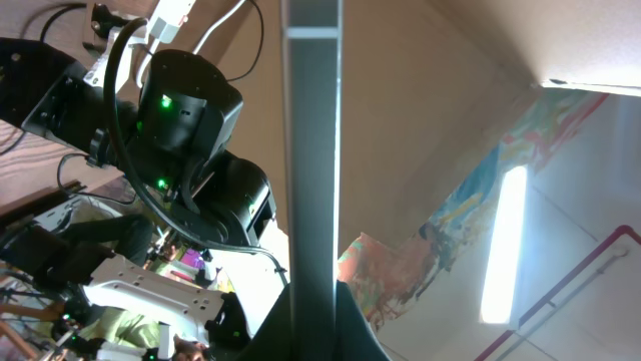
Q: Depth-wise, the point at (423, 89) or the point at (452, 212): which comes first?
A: the point at (423, 89)
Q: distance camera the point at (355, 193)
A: about 1.02 m
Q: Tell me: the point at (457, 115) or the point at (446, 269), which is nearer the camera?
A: the point at (457, 115)
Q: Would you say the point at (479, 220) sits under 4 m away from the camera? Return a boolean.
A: true
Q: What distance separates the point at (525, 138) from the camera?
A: about 2.38 m
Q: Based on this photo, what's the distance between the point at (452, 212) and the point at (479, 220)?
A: about 0.22 m
